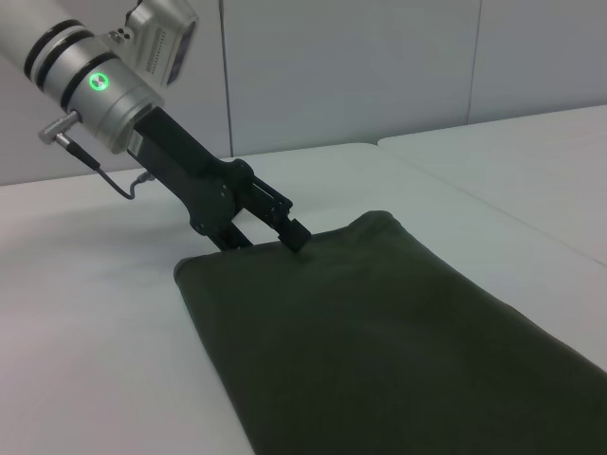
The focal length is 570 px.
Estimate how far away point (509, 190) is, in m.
0.655
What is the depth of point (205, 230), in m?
0.481
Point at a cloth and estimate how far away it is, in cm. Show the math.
Pixel: (351, 346)
Edges: (199, 333), (546, 333)
Apparent size = 546 - 199 = 347 px
Real size ≈ 24.1 cm
Depth = focal length · real size / apparent size = 570 · 24.1 / 347 = 39.6 cm
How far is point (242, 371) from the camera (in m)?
0.368
